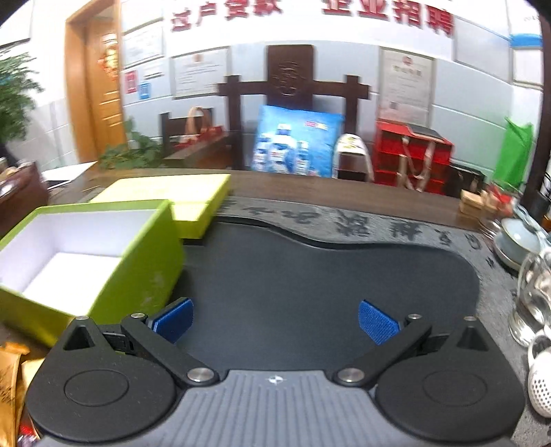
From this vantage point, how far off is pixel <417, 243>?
34.9 centimetres
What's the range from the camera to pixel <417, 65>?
99.4 centimetres
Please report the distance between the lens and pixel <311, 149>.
107.3 centimetres
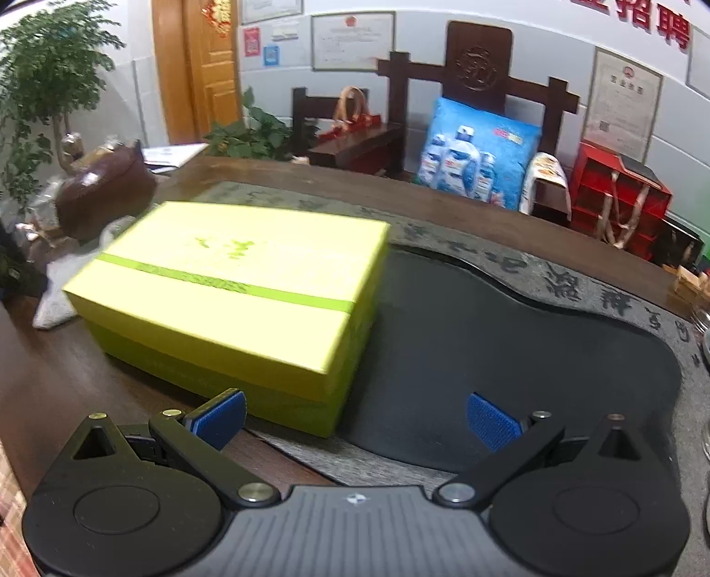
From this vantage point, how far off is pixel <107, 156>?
46.9 centimetres
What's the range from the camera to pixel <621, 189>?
91.8 centimetres
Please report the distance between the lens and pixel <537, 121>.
108.3 centimetres
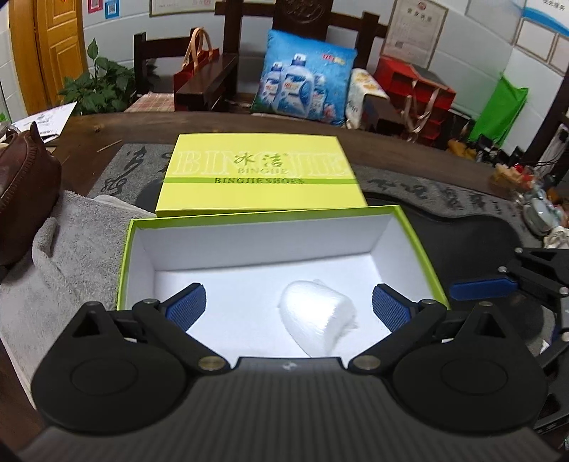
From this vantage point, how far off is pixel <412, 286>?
26.4 centimetres
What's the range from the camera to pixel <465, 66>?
114.7 centimetres
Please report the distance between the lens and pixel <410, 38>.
109.1 centimetres
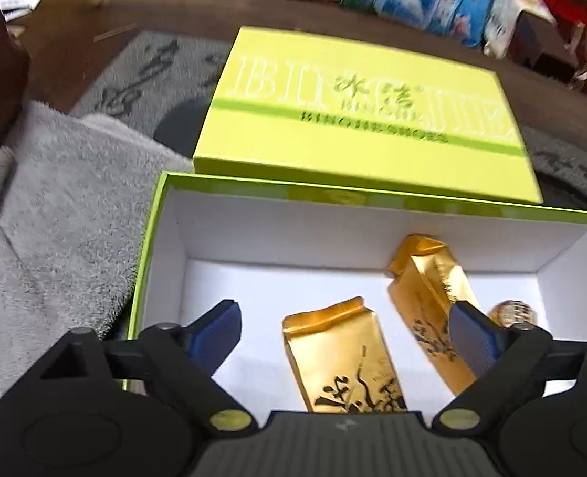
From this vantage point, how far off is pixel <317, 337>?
22.5 centimetres
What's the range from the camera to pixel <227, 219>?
21.9 centimetres
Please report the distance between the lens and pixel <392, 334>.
25.8 centimetres
